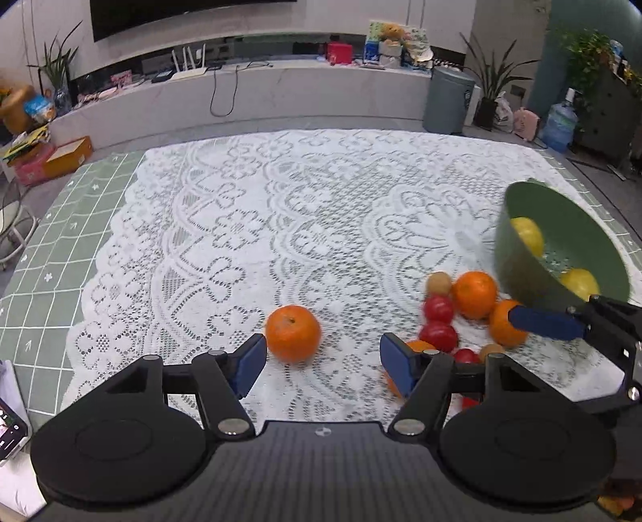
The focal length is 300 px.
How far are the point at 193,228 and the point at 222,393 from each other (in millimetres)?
295

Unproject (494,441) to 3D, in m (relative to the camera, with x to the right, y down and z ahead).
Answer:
(0.037, 0.038, 0.049)

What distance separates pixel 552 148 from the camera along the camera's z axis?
70.04 inches

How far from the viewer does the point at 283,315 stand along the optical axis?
8.64 inches

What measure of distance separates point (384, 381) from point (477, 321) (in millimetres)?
116

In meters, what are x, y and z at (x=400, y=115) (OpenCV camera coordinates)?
(0.473, -0.926, 1.607)

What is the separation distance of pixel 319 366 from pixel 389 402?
0.063 m

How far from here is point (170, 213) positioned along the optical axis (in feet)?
1.131

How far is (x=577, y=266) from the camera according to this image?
0.298m

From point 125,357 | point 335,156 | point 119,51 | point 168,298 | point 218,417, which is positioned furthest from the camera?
point 119,51

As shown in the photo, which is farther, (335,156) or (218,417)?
(335,156)

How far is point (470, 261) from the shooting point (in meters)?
0.312

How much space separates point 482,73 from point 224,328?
87.52 inches

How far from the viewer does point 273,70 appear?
1.309 m

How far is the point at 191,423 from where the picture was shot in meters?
0.058

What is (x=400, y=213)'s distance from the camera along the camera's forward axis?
0.364 m

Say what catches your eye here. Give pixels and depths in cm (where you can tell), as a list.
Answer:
- green checked tablecloth [52, 249]
- white lace cloth [281, 225]
- green bowl [578, 237]: 29.1 cm
- phone [10, 428]

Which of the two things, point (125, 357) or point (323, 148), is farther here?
point (323, 148)
